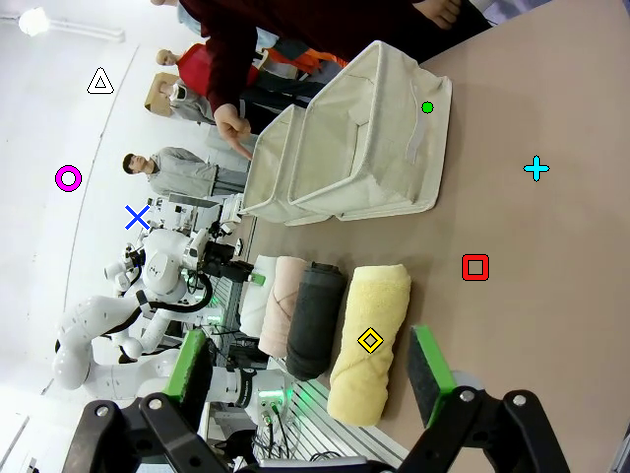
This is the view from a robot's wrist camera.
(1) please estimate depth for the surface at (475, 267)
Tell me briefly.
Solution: Roughly 39.4cm from the viewpoint.
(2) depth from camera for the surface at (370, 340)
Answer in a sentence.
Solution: It's roughly 43.8cm from the lens.
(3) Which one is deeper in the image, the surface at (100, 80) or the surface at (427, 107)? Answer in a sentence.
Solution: That's the surface at (100, 80).
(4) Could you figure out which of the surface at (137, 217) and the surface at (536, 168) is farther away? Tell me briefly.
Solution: Probably the surface at (137, 217).
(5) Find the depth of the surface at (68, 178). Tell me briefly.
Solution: Depth: 357.6cm.
